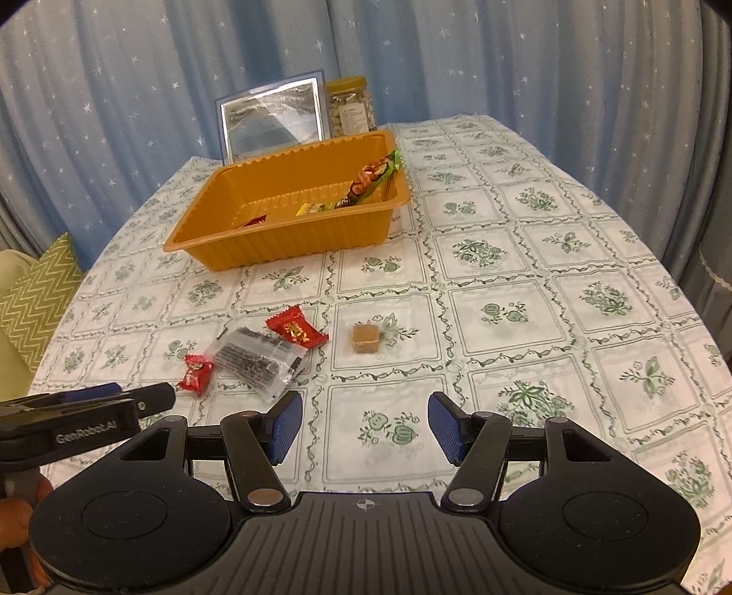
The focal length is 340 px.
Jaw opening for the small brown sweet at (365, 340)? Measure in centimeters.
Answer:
Probably around 2.4 centimeters.
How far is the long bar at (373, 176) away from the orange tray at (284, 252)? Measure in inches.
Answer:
Roughly 4.9 inches in a straight line.
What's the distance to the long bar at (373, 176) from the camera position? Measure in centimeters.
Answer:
Its depth is about 33.9 centimeters.
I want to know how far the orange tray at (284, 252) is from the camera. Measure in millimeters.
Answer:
The camera is 361 millimeters from the orange tray at (284, 252).
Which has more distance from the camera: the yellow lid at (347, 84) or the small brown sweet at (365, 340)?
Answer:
The farther one is the yellow lid.
